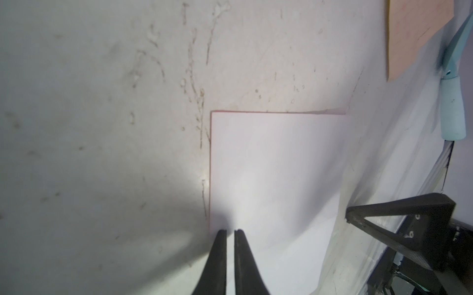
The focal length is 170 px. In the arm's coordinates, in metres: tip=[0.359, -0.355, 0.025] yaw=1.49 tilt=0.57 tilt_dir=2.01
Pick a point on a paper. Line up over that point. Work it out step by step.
Paper: pixel (278, 163)
Spot straight below the gripper: (228, 232)
Error right in the image ≈ 0.036 m
Error up in the image ≈ 0.036 m
Image right, in the arm's axes = (cos(yaw), sin(yaw)) = (cos(1.49), sin(1.49)) = (0.081, 0.997)
Image up, in the arm's axes = (-sin(yaw), cos(yaw)) = (-0.997, 0.081)
Move = error right · image right + error up · image up = 0.036 · (0.081, 0.997) + 0.036 · (-0.997, 0.081) = (-0.033, 0.039) m
New position = tip + move = (0.359, -0.355) + (-0.033, 0.039) = (0.326, -0.316) m
Length of the move = √((-0.033)² + 0.039²) = 0.051 m
Lined up before the move (within 0.02 m)? 0.051 ≥ 0.02, so no
